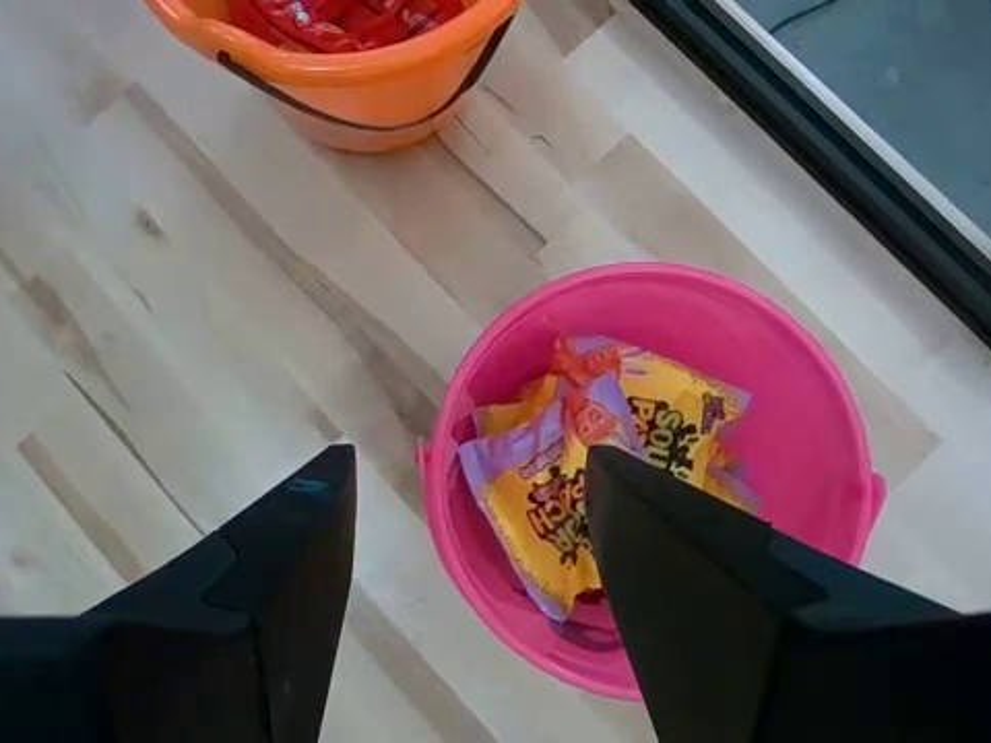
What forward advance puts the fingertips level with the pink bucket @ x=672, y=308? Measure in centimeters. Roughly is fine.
15
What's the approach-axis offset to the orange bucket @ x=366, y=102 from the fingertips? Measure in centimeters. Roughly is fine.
16
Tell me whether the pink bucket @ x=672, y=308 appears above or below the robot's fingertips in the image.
above
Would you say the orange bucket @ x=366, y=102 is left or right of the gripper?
left
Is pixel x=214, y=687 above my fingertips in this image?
no
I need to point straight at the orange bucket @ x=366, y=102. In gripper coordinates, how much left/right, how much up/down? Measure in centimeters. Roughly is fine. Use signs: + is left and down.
(3, -6)
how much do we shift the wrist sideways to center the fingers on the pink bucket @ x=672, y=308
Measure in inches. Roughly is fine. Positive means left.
-3
